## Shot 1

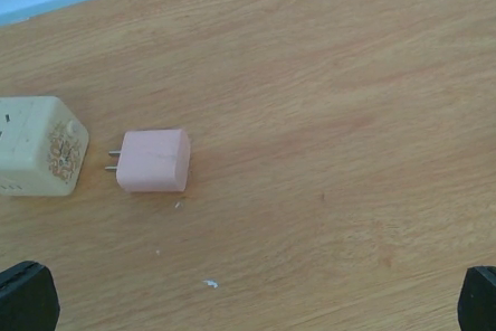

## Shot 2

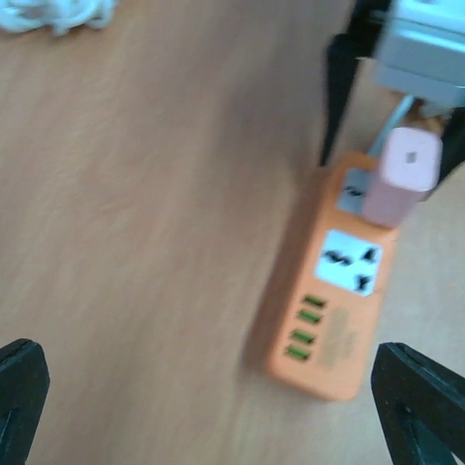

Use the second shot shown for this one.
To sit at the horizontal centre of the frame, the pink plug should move left.
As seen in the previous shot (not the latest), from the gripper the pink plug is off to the left.
